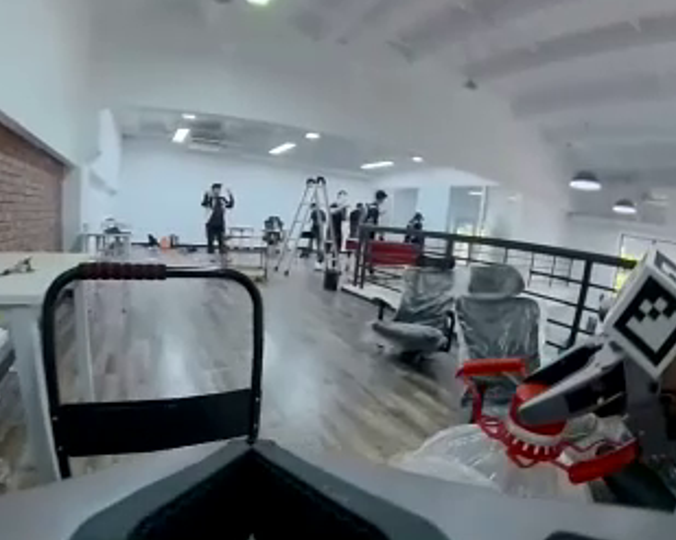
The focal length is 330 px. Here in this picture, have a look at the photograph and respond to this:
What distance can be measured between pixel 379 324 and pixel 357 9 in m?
3.35

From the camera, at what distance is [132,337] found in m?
2.09

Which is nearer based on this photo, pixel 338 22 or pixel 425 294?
pixel 425 294

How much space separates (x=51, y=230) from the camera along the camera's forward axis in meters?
2.17

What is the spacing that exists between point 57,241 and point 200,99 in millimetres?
2116

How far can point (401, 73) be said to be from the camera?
14.531 feet

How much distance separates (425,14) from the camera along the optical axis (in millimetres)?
3369

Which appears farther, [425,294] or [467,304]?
[425,294]

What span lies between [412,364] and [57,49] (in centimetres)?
346.1

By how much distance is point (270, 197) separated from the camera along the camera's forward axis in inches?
217.10

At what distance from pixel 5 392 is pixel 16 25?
6.155 feet

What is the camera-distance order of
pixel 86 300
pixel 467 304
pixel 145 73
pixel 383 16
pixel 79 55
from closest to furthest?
pixel 86 300, pixel 467 304, pixel 79 55, pixel 145 73, pixel 383 16

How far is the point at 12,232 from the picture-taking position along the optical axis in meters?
1.36

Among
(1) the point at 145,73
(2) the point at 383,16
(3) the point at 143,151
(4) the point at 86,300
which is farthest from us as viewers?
(3) the point at 143,151

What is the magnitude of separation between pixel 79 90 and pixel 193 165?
8.596 ft

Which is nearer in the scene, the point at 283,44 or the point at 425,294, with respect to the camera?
the point at 425,294

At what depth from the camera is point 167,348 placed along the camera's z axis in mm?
2038

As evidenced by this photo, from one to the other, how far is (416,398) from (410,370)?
16.69 inches

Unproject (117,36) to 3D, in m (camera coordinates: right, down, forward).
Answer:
(-2.114, -2.533, 2.524)

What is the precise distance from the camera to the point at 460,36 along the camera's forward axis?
3.62m

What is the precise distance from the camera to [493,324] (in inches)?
68.83

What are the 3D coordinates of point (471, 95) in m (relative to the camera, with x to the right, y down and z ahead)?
(2.266, -2.802, 5.165)

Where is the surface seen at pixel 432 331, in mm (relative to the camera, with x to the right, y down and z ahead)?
(652, 412, 2302)
